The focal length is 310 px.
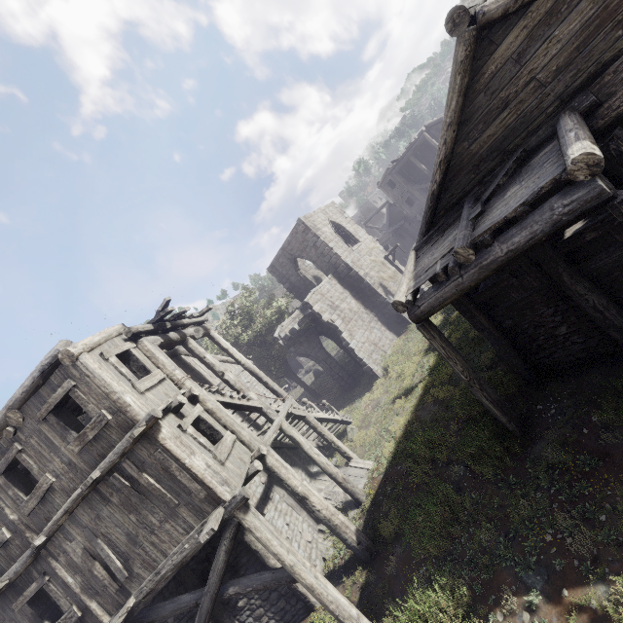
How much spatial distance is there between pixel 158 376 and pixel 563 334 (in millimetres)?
11369

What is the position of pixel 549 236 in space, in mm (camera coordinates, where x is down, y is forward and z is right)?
(-1309, 5406, 4131)

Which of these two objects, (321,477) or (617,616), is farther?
(321,477)

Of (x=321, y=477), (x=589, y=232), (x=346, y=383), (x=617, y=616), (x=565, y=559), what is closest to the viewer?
(x=617, y=616)

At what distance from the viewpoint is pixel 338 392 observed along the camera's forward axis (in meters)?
23.1

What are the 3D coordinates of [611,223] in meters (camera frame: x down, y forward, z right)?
(-1.81, 6.40, 6.17)

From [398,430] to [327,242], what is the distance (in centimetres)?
1429

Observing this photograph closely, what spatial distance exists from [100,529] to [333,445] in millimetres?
8898

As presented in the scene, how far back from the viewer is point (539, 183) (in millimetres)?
5371

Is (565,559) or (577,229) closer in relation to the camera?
(565,559)

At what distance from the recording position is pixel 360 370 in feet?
78.6

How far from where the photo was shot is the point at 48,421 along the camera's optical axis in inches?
310

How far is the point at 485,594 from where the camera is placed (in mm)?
6062

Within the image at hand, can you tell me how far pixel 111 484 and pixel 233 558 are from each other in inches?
188

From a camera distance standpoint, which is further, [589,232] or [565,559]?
[589,232]

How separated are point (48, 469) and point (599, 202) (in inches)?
509

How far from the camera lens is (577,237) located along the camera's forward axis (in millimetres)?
6859

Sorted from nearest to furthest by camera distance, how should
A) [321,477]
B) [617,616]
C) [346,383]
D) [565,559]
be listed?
[617,616] → [565,559] → [321,477] → [346,383]

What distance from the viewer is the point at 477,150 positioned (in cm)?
719

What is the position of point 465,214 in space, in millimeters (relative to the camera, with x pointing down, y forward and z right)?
(-2265, 7285, 3608)

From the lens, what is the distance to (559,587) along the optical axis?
5.24m

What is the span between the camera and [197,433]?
838cm

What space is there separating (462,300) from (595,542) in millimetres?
5839
